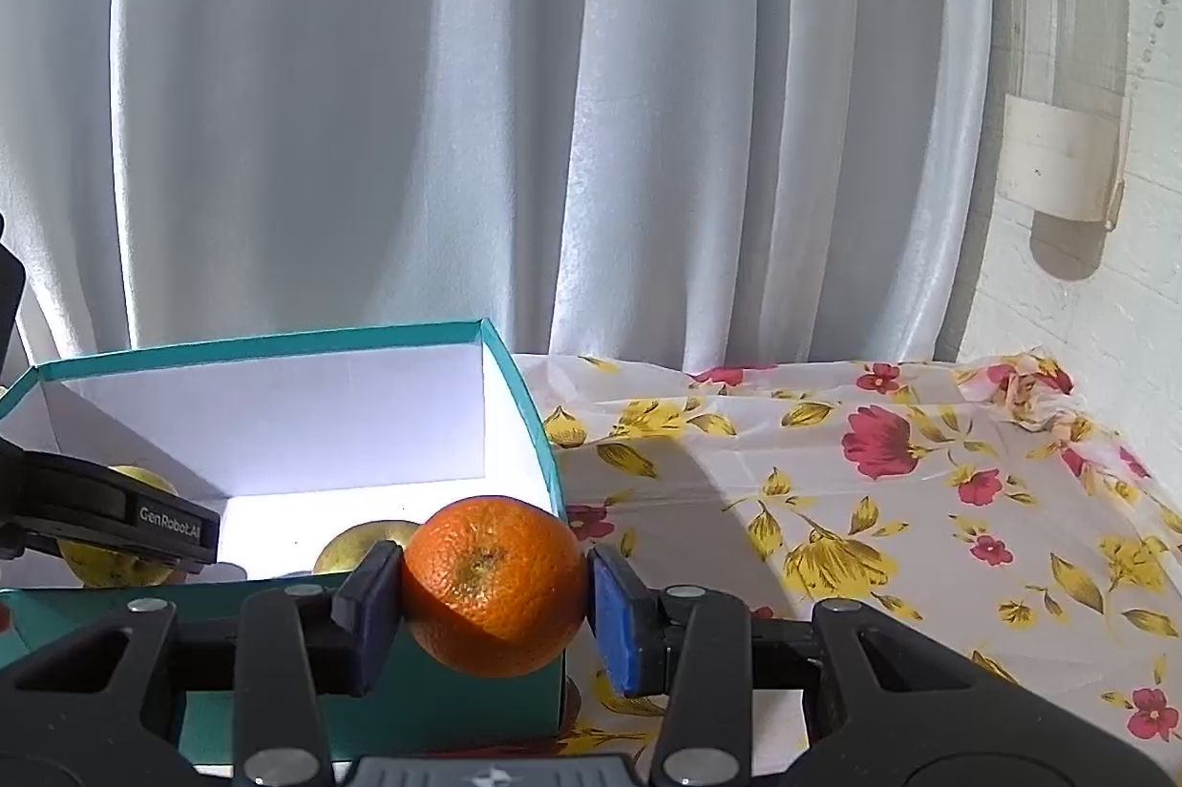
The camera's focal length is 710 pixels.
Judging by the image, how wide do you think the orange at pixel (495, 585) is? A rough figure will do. 3 centimeters
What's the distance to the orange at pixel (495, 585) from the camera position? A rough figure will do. 11 centimeters
